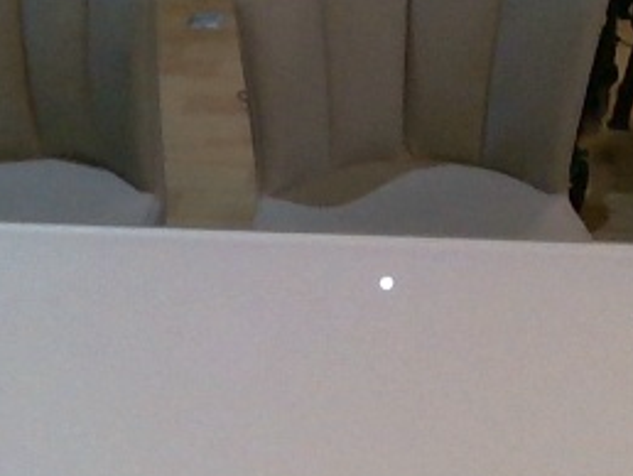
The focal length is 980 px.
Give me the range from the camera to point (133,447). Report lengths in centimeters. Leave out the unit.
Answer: 60.2
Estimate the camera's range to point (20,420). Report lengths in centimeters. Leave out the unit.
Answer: 62.2
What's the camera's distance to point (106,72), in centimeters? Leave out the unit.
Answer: 118.6
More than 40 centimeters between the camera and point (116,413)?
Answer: Yes.
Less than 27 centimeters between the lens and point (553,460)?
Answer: No.
